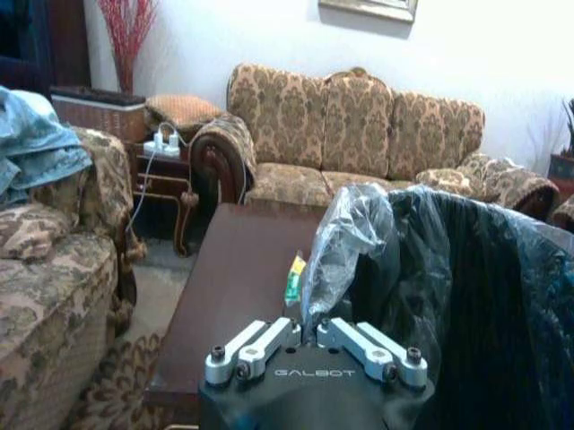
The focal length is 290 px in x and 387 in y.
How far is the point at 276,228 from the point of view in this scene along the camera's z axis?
3.845 feet

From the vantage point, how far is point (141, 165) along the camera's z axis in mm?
1725

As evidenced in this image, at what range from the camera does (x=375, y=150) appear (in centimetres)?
228.3

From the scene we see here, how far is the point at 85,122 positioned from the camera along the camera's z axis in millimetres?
1661

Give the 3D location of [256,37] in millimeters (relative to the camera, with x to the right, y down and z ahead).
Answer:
(-267, -1088, 2338)

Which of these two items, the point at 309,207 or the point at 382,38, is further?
the point at 382,38

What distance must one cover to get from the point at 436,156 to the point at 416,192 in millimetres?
2317

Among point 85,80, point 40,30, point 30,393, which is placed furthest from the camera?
point 85,80

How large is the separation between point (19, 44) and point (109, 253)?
1728 mm

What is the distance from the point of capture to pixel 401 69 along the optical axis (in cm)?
247.8

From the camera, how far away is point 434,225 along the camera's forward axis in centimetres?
24.9

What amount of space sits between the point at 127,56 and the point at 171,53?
323 mm

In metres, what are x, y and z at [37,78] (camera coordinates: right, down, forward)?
(-1.711, -0.702, 1.956)

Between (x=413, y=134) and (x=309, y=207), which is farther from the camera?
(x=413, y=134)

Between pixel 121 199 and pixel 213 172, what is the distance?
584 millimetres

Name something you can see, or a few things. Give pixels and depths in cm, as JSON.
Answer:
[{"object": "black bin", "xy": [484, 305], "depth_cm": 24.6}]

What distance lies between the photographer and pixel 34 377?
727 millimetres

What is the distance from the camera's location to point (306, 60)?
2411 millimetres
